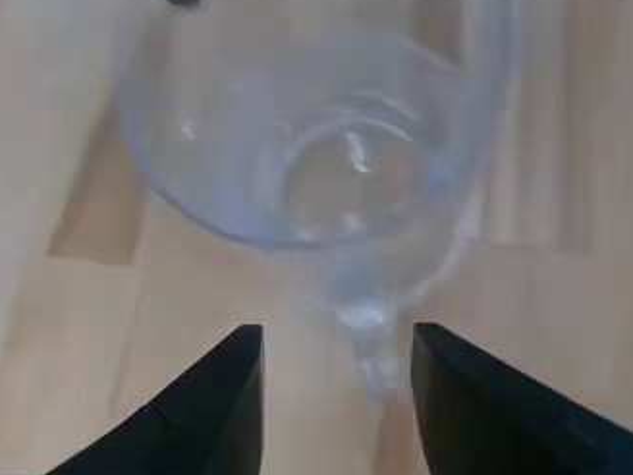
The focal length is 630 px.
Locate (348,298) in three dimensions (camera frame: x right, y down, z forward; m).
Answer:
(0.009, 0.017, 0.180)

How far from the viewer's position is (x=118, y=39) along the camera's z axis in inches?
8.73

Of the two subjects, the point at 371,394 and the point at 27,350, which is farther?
the point at 27,350

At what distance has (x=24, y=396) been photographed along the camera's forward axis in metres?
0.187

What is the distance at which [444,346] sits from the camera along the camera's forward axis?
0.313 ft

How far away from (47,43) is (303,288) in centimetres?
13.7

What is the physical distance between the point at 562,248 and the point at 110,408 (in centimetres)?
13.7

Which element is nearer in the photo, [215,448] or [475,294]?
[215,448]

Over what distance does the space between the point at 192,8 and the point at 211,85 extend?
32 millimetres

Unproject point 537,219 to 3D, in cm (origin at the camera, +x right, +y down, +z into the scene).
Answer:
(6.2, -0.5, 17.8)

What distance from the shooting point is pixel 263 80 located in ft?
0.676

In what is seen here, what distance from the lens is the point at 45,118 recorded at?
21.7cm

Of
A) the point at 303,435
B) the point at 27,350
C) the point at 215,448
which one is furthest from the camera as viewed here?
the point at 27,350

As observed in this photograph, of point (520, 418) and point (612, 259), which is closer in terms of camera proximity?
point (520, 418)

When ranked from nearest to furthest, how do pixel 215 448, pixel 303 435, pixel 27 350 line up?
pixel 215 448
pixel 303 435
pixel 27 350

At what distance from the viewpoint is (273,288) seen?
0.606ft

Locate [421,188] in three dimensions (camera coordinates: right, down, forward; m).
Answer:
(0.031, -0.014, 0.186)

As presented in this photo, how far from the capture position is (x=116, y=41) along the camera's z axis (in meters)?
0.221

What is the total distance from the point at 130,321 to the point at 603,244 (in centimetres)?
13.8

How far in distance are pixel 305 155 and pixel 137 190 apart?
0.056 m

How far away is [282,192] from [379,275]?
0.040m

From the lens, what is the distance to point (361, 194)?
0.189m

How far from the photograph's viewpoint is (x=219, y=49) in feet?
0.698
